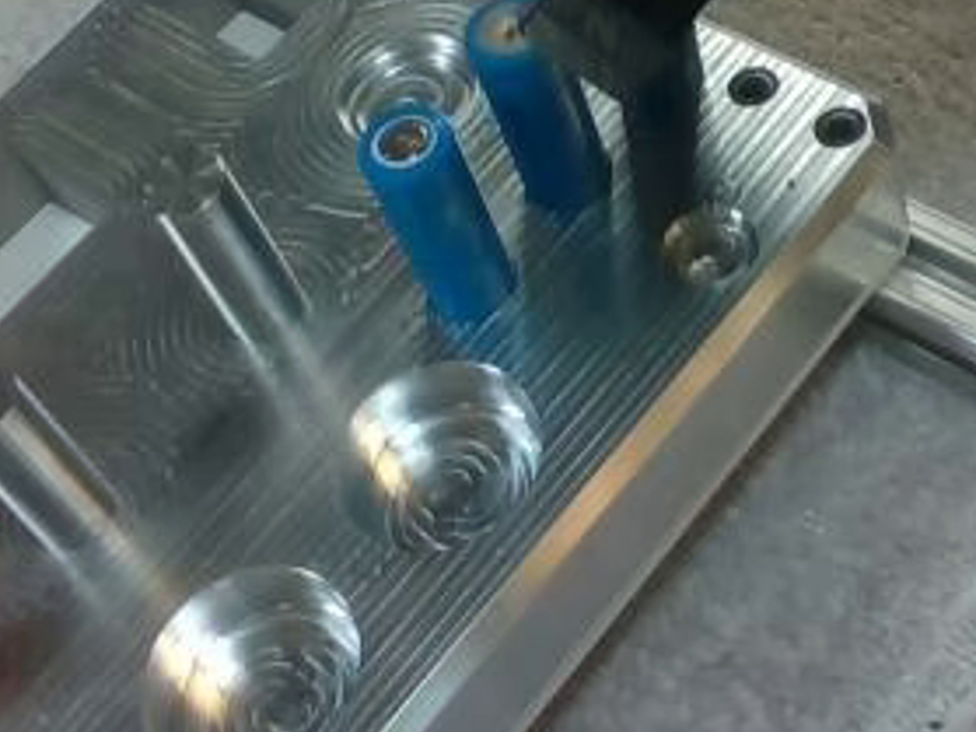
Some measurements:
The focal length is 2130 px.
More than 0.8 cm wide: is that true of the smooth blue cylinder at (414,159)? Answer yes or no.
yes
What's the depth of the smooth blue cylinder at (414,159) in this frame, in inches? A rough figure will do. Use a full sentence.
The smooth blue cylinder at (414,159) lies at roughly 15 in from the camera.
